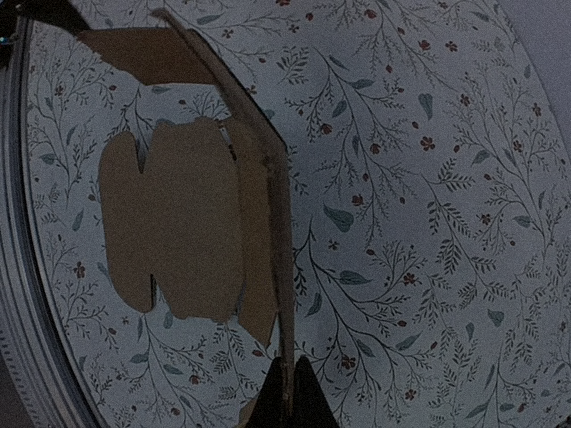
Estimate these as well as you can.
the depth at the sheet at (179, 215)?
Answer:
The sheet at (179, 215) sits 25.4 cm from the camera.
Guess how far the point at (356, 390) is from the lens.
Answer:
Seen from the camera, the point at (356, 390) lies at a depth of 28.3 cm.
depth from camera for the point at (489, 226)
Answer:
The depth of the point at (489, 226) is 28.9 cm.
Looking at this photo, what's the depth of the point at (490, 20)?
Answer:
The point at (490, 20) is at a depth of 30.2 cm.
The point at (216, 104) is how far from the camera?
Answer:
From the look of it, the point at (216, 104) is 29.9 cm from the camera.
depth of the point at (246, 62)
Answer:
The range from the camera to the point at (246, 62) is 30.1 cm.
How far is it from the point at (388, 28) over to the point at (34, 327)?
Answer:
From the point at (388, 28) to the point at (34, 327) it is 59.2 cm.
